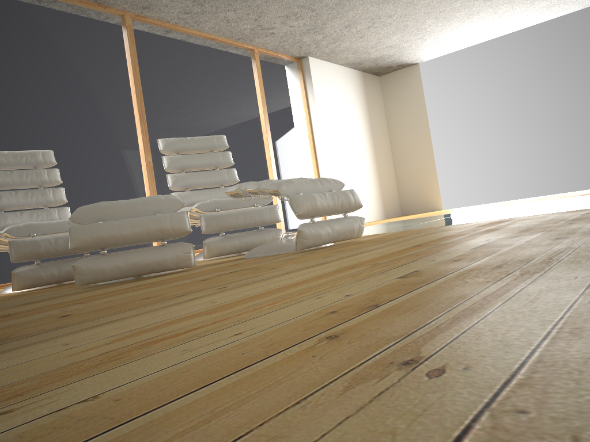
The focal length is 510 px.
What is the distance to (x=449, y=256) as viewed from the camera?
140 centimetres

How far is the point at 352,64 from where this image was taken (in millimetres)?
7920

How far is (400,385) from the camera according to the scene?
0.45 metres

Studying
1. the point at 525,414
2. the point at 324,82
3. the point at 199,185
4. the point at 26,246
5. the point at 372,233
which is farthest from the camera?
the point at 324,82

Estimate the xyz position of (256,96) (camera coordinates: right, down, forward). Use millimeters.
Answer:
(-480, -1364, 6401)

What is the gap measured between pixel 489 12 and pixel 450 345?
696cm

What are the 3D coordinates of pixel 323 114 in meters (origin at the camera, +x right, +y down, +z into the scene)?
(0.41, -1.30, 7.28)

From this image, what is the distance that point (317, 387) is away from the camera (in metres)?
0.48

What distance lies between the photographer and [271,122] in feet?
21.5

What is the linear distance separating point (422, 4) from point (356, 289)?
566cm

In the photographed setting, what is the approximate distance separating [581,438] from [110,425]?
1.23 feet

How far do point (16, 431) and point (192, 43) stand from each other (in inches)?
222

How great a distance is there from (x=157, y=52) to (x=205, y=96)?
714mm

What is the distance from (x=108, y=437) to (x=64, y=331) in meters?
0.74

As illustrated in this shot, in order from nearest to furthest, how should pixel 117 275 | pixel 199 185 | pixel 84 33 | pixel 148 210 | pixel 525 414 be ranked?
pixel 525 414 → pixel 117 275 → pixel 148 210 → pixel 199 185 → pixel 84 33

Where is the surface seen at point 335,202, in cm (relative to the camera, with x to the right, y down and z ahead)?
(22, -2, 278)

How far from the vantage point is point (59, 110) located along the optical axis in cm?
433

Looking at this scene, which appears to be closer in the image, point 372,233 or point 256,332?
point 256,332

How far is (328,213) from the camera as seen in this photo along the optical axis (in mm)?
2785

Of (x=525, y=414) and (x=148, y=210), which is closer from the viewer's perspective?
(x=525, y=414)

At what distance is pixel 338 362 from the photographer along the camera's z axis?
55 cm

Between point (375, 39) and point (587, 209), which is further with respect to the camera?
point (375, 39)

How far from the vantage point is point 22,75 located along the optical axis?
13.5 feet
